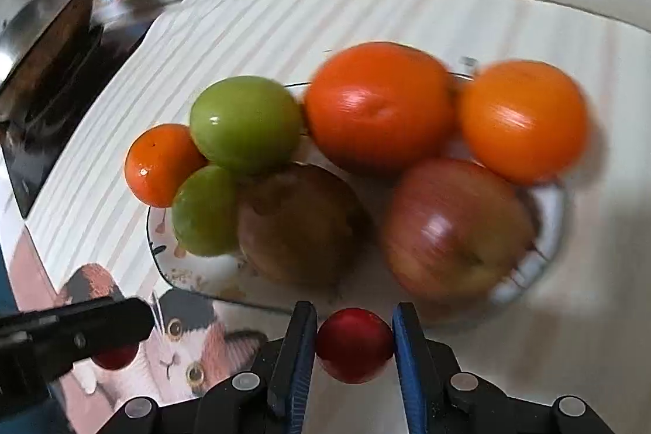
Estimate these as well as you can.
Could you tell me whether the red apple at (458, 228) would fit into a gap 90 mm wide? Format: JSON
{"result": true}

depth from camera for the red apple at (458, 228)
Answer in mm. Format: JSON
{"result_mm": 135}

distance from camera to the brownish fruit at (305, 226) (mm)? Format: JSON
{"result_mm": 163}

